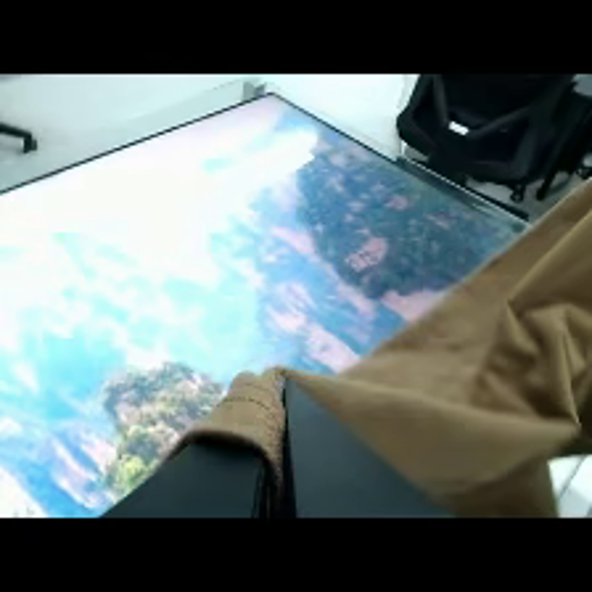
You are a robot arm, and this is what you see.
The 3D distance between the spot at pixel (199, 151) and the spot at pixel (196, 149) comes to 0.9 cm.
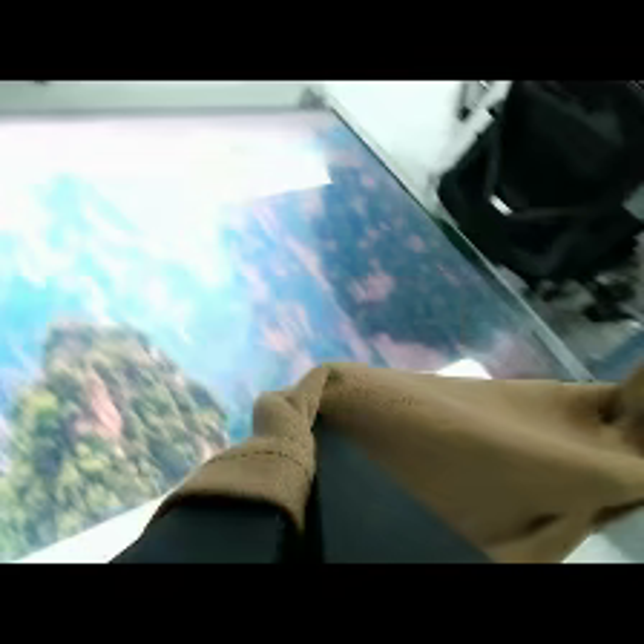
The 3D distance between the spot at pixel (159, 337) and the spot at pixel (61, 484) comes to 22.3 cm.
